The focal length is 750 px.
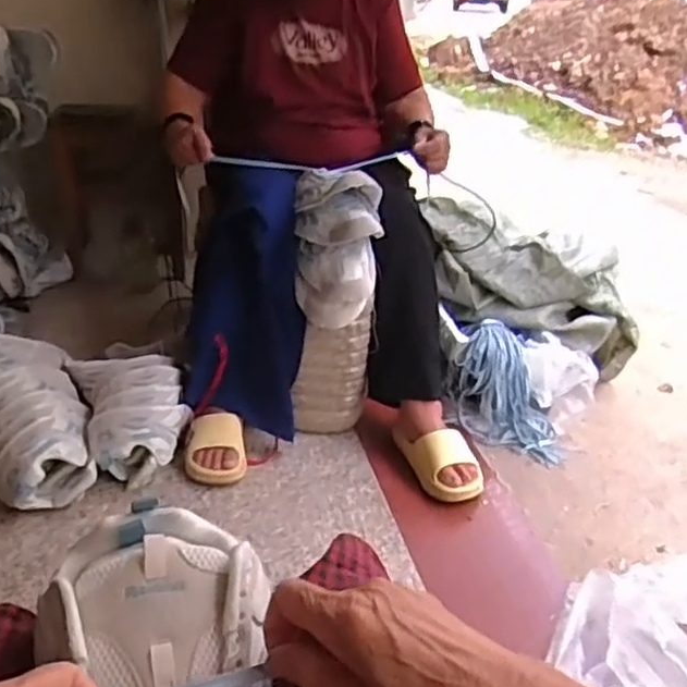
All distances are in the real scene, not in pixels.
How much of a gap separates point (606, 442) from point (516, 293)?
1.177 feet

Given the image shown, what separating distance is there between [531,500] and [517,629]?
0.304 m

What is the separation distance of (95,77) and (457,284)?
3.564 feet

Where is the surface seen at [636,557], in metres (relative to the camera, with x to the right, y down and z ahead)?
(0.474, 0.348, 1.221)

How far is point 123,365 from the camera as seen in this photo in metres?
1.305

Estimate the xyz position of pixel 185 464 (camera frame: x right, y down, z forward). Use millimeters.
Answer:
(-271, 208, 1276)

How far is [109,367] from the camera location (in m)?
1.306

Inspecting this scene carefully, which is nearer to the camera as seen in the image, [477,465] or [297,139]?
[477,465]

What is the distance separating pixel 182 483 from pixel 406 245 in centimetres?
55.6

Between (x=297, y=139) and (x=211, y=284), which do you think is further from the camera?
(x=297, y=139)

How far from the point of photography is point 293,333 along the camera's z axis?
4.230ft

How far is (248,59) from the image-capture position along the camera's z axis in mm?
1450

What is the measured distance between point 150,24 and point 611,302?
4.120 ft

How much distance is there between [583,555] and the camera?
119.0 cm

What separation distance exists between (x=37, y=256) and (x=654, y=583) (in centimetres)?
161.5

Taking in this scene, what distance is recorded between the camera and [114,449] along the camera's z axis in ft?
3.889

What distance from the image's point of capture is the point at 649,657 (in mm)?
940

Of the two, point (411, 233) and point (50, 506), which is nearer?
point (50, 506)

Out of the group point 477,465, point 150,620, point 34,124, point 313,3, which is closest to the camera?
point 150,620

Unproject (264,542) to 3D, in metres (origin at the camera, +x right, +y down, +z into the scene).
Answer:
(-0.123, 0.308, 1.147)

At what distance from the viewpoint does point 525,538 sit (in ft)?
3.917

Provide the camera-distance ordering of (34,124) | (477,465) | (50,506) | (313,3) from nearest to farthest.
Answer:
(50,506) → (477,465) → (313,3) → (34,124)

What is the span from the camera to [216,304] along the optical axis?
1.283 m
